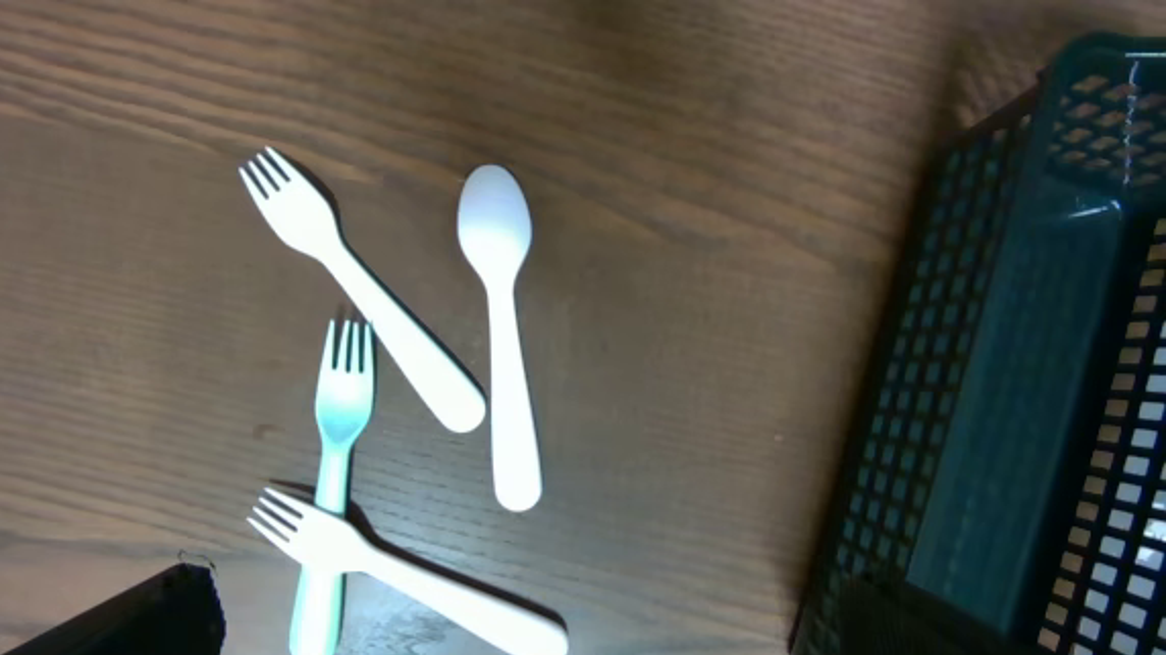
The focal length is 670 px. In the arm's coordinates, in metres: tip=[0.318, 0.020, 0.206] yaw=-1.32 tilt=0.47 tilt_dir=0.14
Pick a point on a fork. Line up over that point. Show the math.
Fork: pixel (302, 529)
Going straight down, the gripper lands at: (489, 443)
Offset right in the picture ≈ -0.085 m
Offset up in the picture ≈ -0.040 m
Picture right, in the arm's axes = (cos(yaw), sin(yaw)) = (cos(-1.32), sin(-1.32)) = (0.248, -0.969)
Picture up, in the arm's axes = (-sin(yaw), cos(yaw)) = (0.969, 0.248)
Move = offset right × picture right + offset up × picture up = -0.085 × (0.248, -0.969) + (-0.040) × (0.969, 0.248) = (-0.060, 0.072) m
New position = tip + move = (0.318, 0.020) + (-0.060, 0.072) = (0.258, 0.092) m
Length of the move = √((-0.060)² + 0.072²) = 0.094 m
Lined up to begin with (within 0.02 m)? 0.094 ≥ 0.02, so no
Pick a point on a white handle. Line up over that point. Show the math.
White handle: pixel (443, 384)
Going straight down, the gripper lands at: (489, 443)
Offset right in the picture ≈ -0.022 m
Offset up in the picture ≈ 0.027 m
Picture right, in the arm's axes = (cos(yaw), sin(yaw)) = (cos(-1.32), sin(-1.32)) = (0.248, -0.969)
Picture up, in the arm's axes = (-sin(yaw), cos(yaw)) = (0.969, 0.248)
Move = offset right × picture right + offset up × picture up = -0.022 × (0.248, -0.969) + 0.027 × (0.969, 0.248) = (0.021, 0.028) m
New position = tip + move = (0.318, 0.020) + (0.021, 0.028) = (0.339, 0.048) m
Length of the move = √(0.021² + 0.028²) = 0.035 m
Lined up to begin with (within 0.02 m)? 0.035 ≥ 0.02, so no
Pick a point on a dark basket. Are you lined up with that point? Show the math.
Dark basket: pixel (999, 500)
Going straight down, the gripper lands at: (489, 443)
Offset right in the picture ≈ 0.248 m
Offset up in the picture ≈ -0.026 m
Picture right, in the arm's axes = (cos(yaw), sin(yaw)) = (cos(-1.32), sin(-1.32)) = (0.248, -0.969)
Picture up, in the arm's axes = (-sin(yaw), cos(yaw)) = (0.969, 0.248)
Move = offset right × picture right + offset up × picture up = 0.248 × (0.248, -0.969) + (-0.026) × (0.969, 0.248) = (0.036, -0.247) m
New position = tip + move = (0.318, 0.020) + (0.036, -0.247) = (0.354, -0.227) m
Length of the move = √(0.036² + (-0.247)²) = 0.250 m
Lined up (within 0.02 m)? 0.250 ≥ 0.02, so no
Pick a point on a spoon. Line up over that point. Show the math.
Spoon: pixel (494, 205)
Going straight down, the gripper lands at: (489, 443)
Offset right in the picture ≈ 0.001 m
Offset up in the picture ≈ 0.110 m
Picture right, in the arm's axes = (cos(yaw), sin(yaw)) = (cos(-1.32), sin(-1.32)) = (0.248, -0.969)
Picture up, in the arm's axes = (-sin(yaw), cos(yaw)) = (0.969, 0.248)
Move = offset right × picture right + offset up × picture up = 0.001 × (0.248, -0.969) + 0.110 × (0.969, 0.248) = (0.107, 0.026) m
New position = tip + move = (0.318, 0.020) + (0.107, 0.026) = (0.425, 0.046) m
Length of the move = √(0.107² + 0.026²) = 0.110 m
Lined up to begin with (within 0.02 m)? 0.110 ≥ 0.02, so no
